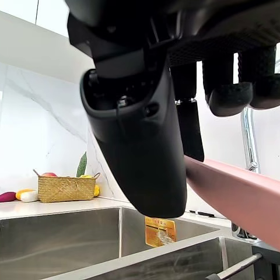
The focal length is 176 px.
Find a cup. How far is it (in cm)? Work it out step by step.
Pixel: (254, 198)
Endpoints: (240, 227), (268, 178)
Size in pixels = sqrt((268 - 240)^2 + (227 - 178)^2) = 56 px
True size ≈ 2.5 cm
Distance = focal length * true size / size in pixels = 176 * 2.5 / 56 = 7.9 cm
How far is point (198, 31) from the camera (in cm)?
5.2
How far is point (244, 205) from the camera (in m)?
0.076
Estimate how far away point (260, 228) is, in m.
0.072
